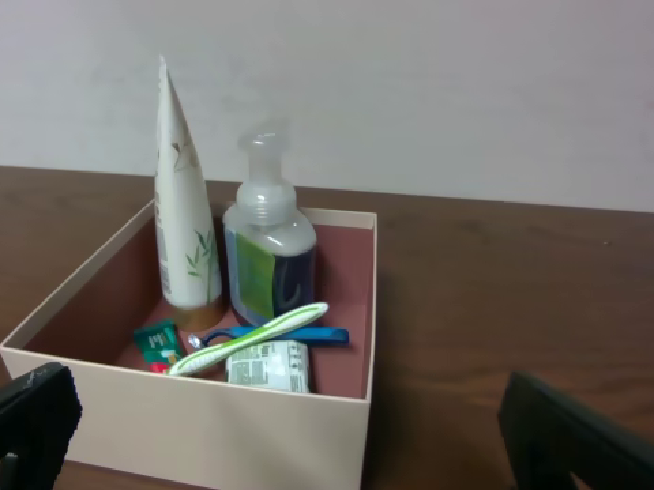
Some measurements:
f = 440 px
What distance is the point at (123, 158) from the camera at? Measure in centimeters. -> Depth: 63.9cm.
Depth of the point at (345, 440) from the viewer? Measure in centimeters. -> That's 19.9cm.
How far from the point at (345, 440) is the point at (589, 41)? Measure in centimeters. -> approx 50.2cm
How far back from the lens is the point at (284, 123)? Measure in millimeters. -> Estimated at 581mm.
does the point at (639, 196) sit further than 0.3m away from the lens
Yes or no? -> Yes.
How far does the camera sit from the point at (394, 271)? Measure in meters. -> 0.448m, roughly.
